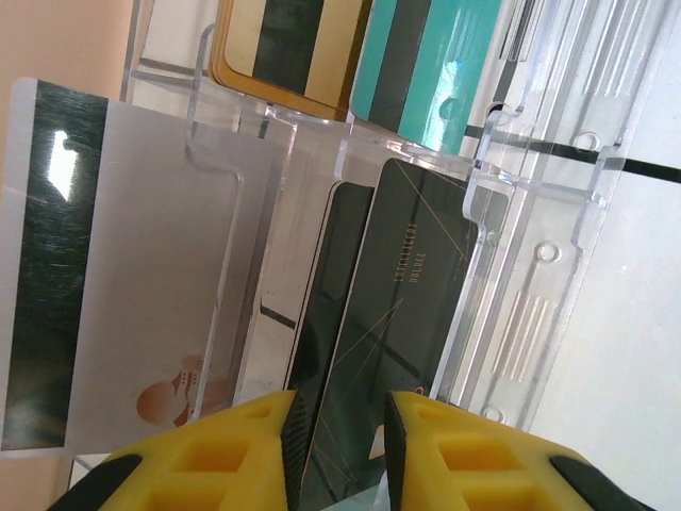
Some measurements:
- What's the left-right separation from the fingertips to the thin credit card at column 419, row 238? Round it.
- For the thin credit card at column 419, row 238: 2 centimetres to the right.
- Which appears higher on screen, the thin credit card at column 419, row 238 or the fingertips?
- The thin credit card at column 419, row 238 is higher in the shot.
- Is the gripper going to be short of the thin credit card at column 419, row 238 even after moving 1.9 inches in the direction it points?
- No
